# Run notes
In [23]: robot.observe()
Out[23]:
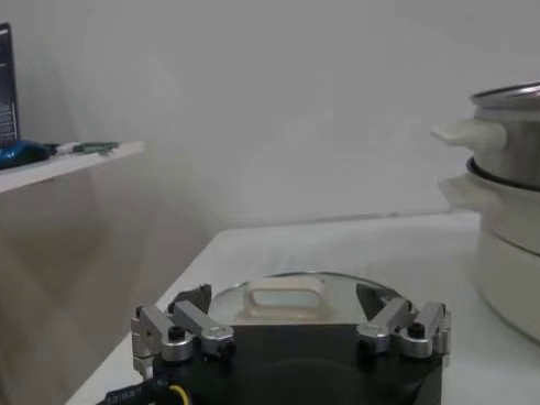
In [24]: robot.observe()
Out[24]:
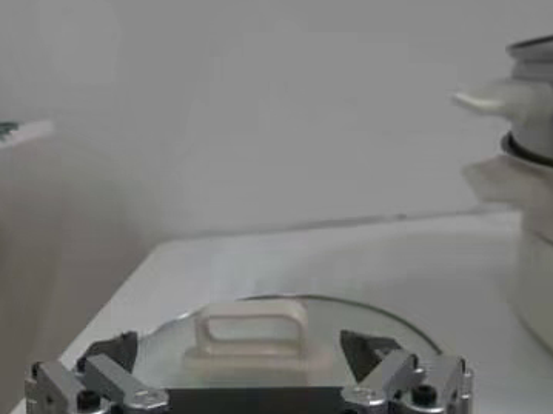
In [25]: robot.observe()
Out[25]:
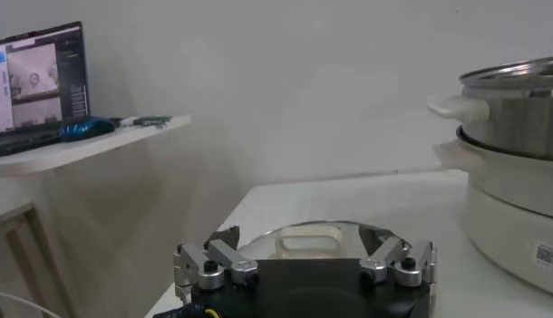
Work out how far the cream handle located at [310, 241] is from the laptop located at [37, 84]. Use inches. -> 30.3in
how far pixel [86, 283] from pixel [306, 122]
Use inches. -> 37.9in
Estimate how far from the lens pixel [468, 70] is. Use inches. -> 23.3in
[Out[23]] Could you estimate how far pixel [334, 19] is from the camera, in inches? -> 24.4in
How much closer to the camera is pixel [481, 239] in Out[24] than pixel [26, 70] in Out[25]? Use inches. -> 5.0in
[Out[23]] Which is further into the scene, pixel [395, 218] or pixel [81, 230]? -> pixel [81, 230]
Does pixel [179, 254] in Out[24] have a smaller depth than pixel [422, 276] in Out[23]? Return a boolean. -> false
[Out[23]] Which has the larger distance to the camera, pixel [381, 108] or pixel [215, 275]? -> pixel [381, 108]
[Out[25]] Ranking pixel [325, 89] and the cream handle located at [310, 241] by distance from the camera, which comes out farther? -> pixel [325, 89]
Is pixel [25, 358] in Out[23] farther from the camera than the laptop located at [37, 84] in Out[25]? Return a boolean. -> true
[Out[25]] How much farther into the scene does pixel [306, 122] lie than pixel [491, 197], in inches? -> 15.0in
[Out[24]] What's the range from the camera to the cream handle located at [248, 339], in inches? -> 15.1in
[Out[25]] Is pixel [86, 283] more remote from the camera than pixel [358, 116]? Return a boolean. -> true
